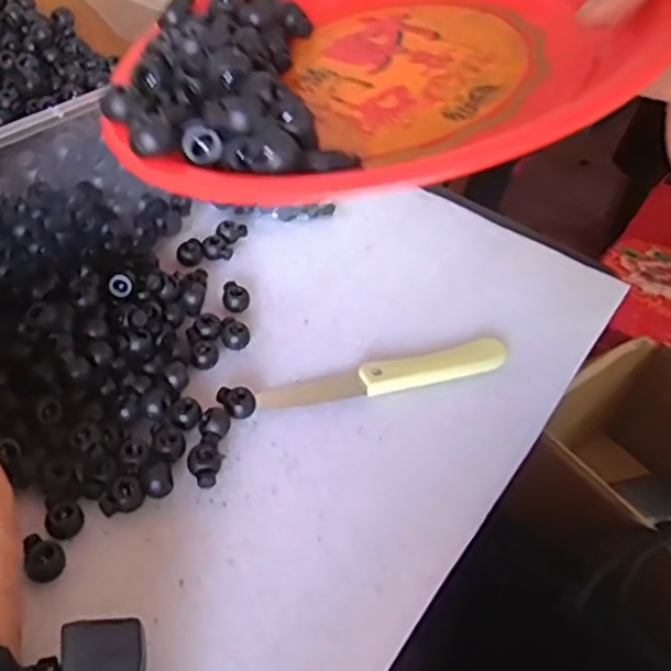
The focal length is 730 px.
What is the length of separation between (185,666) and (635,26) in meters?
0.314

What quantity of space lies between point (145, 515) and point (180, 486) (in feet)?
0.076

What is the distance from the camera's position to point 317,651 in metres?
0.328

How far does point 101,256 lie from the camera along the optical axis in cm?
45.7

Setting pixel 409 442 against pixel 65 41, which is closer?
pixel 409 442

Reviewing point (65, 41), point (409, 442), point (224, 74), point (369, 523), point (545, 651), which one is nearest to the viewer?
point (224, 74)

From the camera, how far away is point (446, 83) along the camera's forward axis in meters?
0.294

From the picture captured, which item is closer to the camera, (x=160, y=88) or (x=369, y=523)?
(x=160, y=88)

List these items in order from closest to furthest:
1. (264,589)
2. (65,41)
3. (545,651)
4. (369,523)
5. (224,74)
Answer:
(224,74) → (264,589) → (369,523) → (65,41) → (545,651)

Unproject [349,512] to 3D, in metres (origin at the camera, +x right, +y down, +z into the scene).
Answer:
(0.006, 0.090, 0.383)

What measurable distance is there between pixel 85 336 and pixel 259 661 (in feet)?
0.630

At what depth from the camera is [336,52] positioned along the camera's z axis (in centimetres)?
33.2

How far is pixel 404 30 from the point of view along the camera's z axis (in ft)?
1.090

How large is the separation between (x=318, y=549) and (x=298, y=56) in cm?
23.8

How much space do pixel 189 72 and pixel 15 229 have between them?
0.159 metres

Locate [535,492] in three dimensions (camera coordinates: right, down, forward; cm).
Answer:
(16.1, 12.7, 62.8)

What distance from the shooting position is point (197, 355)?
16.83 inches

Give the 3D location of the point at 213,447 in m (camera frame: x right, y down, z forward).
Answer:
(-0.065, 0.059, 0.383)

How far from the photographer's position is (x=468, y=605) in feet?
1.966

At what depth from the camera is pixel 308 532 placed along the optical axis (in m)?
0.370

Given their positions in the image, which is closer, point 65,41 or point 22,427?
point 22,427

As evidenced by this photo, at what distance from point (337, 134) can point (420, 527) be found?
208 millimetres

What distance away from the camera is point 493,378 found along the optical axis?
462 mm
